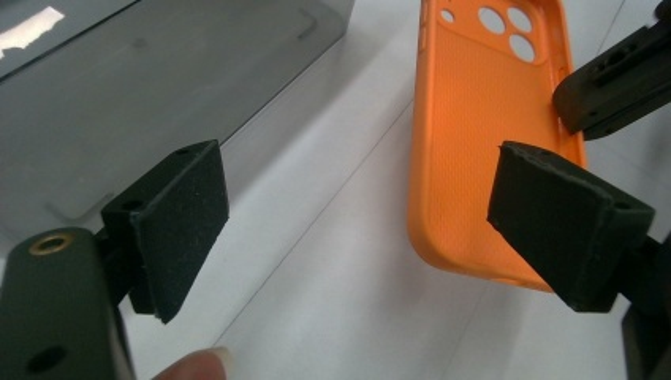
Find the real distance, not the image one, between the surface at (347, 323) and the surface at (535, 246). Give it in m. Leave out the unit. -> 0.102
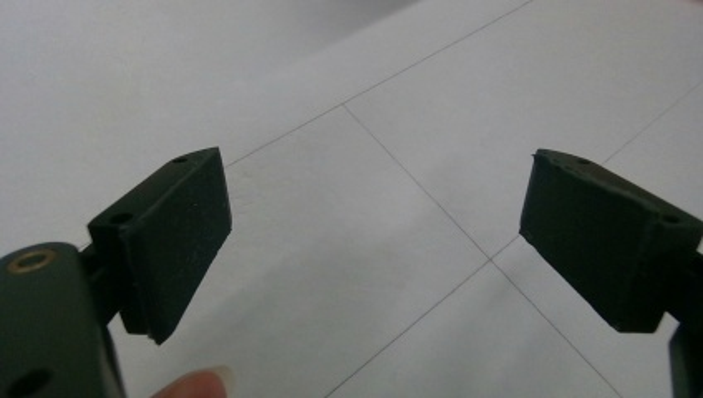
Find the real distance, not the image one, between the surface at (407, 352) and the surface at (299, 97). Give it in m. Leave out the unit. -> 0.118
